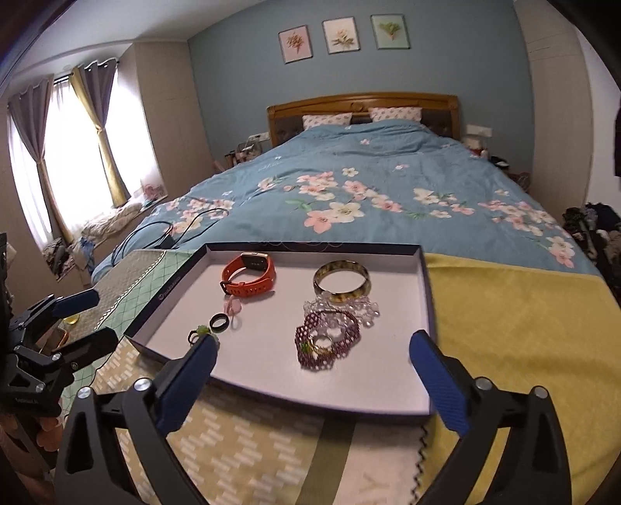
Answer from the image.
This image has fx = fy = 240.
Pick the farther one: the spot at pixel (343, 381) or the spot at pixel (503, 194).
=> the spot at pixel (503, 194)
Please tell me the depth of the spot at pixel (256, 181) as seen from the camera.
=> 96.3 cm
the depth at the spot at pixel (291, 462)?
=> 12.2 cm
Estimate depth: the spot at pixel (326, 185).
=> 70.4 cm
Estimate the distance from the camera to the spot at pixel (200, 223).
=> 78.5 cm
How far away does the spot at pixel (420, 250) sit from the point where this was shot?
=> 24.6 cm
